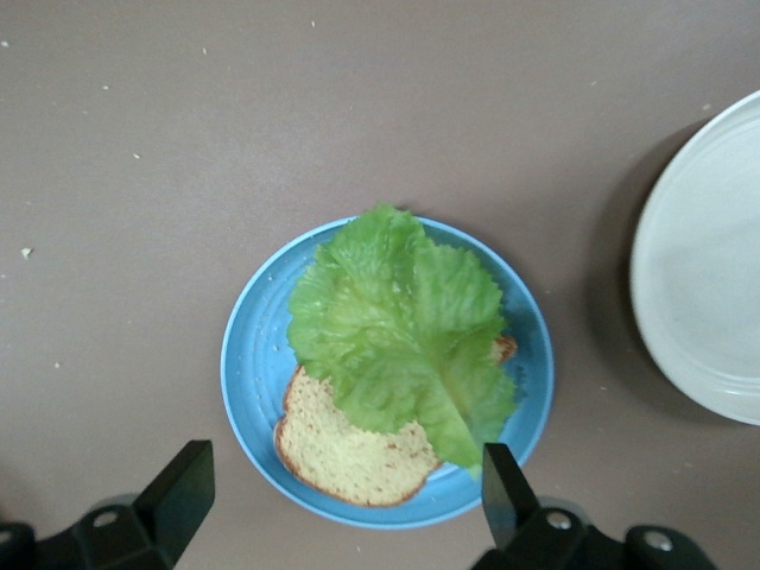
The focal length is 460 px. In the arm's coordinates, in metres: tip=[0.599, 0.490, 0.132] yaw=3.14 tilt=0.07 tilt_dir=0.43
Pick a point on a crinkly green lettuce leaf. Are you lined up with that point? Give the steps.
Crinkly green lettuce leaf: pixel (398, 333)
Where the gripper would land: (372, 370)
Error right in the picture ≈ 0.015 m
Error up in the picture ≈ 0.021 m
Picture right, in the arm's axes = (cos(yaw), sin(yaw)) = (cos(3.14), sin(3.14)) = (-1.000, 0.002)
Picture up, in the arm's axes = (-sin(yaw), cos(yaw)) = (-0.002, -1.000)
Move = error right * picture right + error up * picture up = 0.015 * (-1.000, 0.002) + 0.021 * (-0.002, -1.000) = (-0.015, -0.021) m
Target = tip + move = (0.599, 0.490) + (-0.015, -0.021) = (0.584, 0.469) m
Distance to move = sqrt((-0.015)^2 + (-0.021)^2) = 0.026 m
Lined up (within 0.02 m)? 0.026 >= 0.02, so no
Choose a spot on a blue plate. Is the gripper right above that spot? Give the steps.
Blue plate: pixel (252, 392)
Where the gripper would land: (372, 370)
Error right in the picture ≈ -0.079 m
Error up in the picture ≈ -0.024 m
Picture right, in the arm's axes = (cos(yaw), sin(yaw)) = (cos(3.14), sin(3.14)) = (-1.000, 0.002)
Picture up, in the arm's axes = (-sin(yaw), cos(yaw)) = (-0.002, -1.000)
Move = error right * picture right + error up * picture up = -0.079 * (-1.000, 0.002) + (-0.024) * (-0.002, -1.000) = (0.079, 0.024) m
Target = tip + move = (0.599, 0.490) + (0.079, 0.024) = (0.678, 0.514) m
Distance to move = sqrt(0.079^2 + 0.024^2) = 0.083 m
Lined up (within 0.02 m)? 0.083 >= 0.02, so no
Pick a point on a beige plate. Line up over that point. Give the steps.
Beige plate: pixel (714, 273)
Where the gripper would land: (372, 370)
Error right in the picture ≈ 0.205 m
Error up in the picture ≈ 0.048 m
Picture right, in the arm's axes = (cos(yaw), sin(yaw)) = (cos(3.14), sin(3.14)) = (-1.000, 0.002)
Picture up, in the arm's axes = (-sin(yaw), cos(yaw)) = (-0.002, -1.000)
Move = error right * picture right + error up * picture up = 0.205 * (-1.000, 0.002) + 0.048 * (-0.002, -1.000) = (-0.205, -0.048) m
Target = tip + move = (0.599, 0.490) + (-0.205, -0.048) = (0.394, 0.442) m
Distance to move = sqrt((-0.205)^2 + (-0.048)^2) = 0.211 m
Lined up before the move (within 0.02 m)? 0.211 >= 0.02, so no
